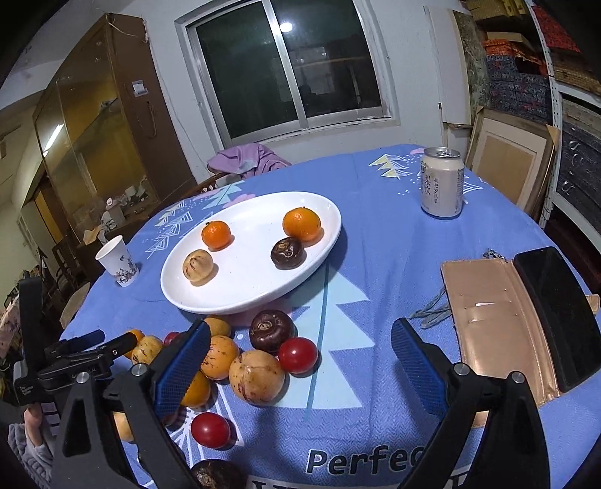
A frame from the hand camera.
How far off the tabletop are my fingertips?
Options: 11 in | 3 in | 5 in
3 in

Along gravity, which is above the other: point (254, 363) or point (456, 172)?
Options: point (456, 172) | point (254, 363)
point (456, 172)

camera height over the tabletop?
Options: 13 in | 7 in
7 in

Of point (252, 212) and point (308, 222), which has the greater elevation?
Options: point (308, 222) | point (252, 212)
point (308, 222)

